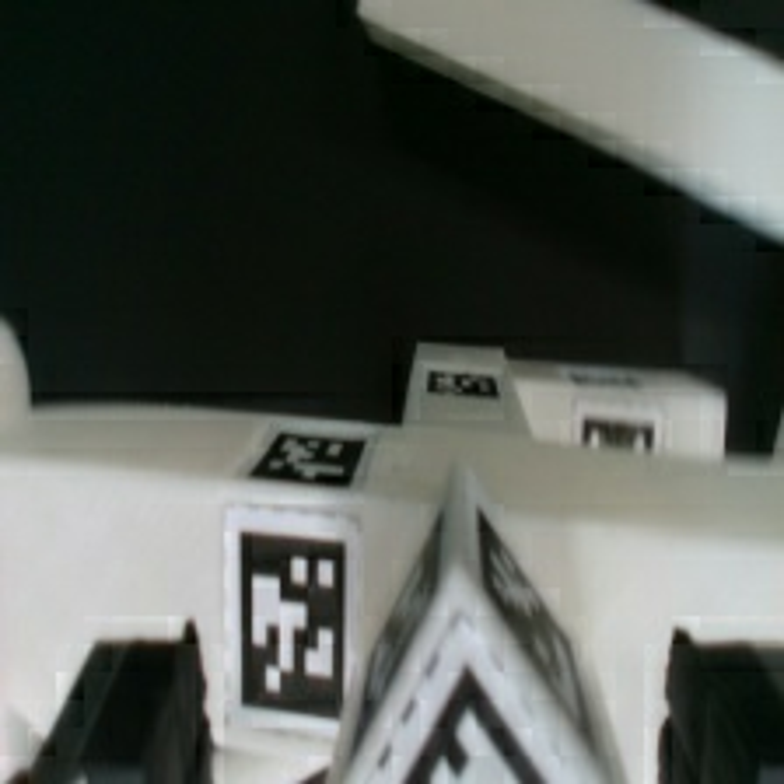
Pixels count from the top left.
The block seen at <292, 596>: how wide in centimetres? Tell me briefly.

Around 2.4 centimetres, I'd say.

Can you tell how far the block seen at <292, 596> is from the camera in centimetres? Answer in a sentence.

The depth is 10.2 centimetres.

